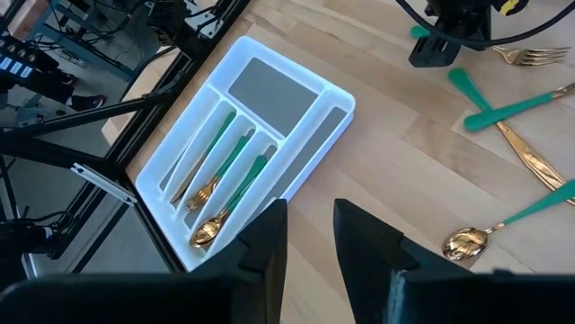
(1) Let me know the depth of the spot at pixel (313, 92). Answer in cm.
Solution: 52.6
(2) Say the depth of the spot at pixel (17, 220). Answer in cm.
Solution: 65.9
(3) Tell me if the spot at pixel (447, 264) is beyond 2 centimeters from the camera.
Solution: yep
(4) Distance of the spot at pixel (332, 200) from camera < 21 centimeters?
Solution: nope
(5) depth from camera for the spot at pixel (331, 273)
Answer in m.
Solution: 0.431
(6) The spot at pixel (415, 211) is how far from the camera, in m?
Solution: 0.403
